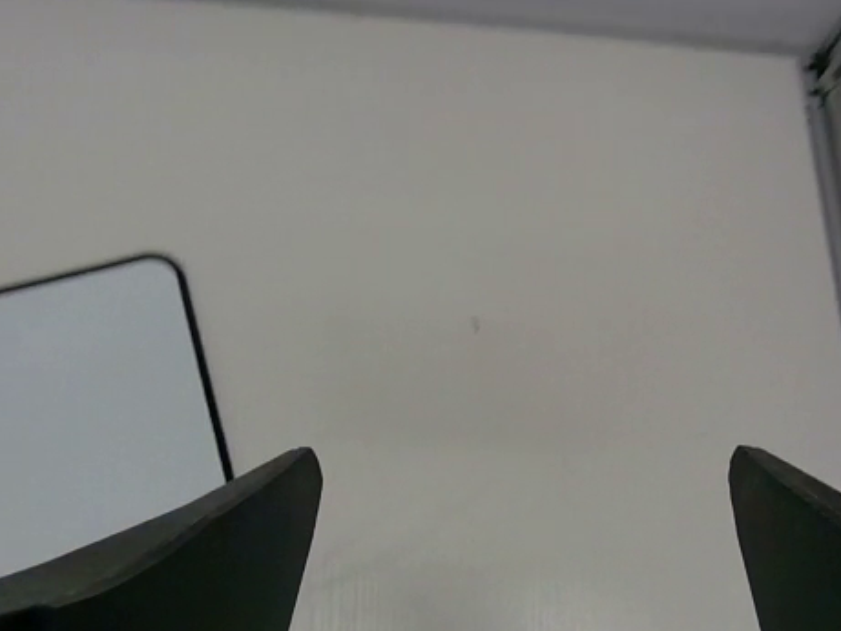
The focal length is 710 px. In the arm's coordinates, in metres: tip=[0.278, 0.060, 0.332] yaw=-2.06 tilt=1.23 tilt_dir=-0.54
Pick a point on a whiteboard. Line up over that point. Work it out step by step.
Whiteboard: at (81, 429)
Going straight down, the gripper lands at: (464, 582)
Error right in the picture ≈ -0.253 m
Error up in the picture ≈ 0.094 m
Picture right, in the arm's axes = (cos(yaw), sin(yaw)) = (cos(-2.06), sin(-2.06)) = (-0.470, -0.883)
Picture up, in the arm's axes = (-sin(yaw), cos(yaw)) = (0.883, -0.470)
Move = error right * picture right + error up * picture up = -0.253 * (-0.470, -0.883) + 0.094 * (0.883, -0.470) = (0.202, 0.179) m
Target = tip + move = (0.278, 0.060) + (0.202, 0.179) = (0.480, 0.239) m
Length of the move = sqrt(0.202^2 + 0.179^2) = 0.270 m
Lined up before the move (within 0.02 m)? 0.270 >= 0.02, so no
